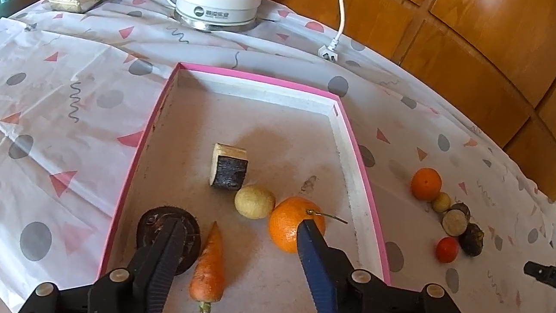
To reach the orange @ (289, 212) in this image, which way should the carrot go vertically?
up

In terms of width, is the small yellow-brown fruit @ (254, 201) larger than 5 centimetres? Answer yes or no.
no

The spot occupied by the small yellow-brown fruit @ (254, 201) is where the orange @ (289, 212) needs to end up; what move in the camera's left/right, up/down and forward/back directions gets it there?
left by 2.3 centimetres / up by 0.6 centimetres / forward by 1.2 centimetres

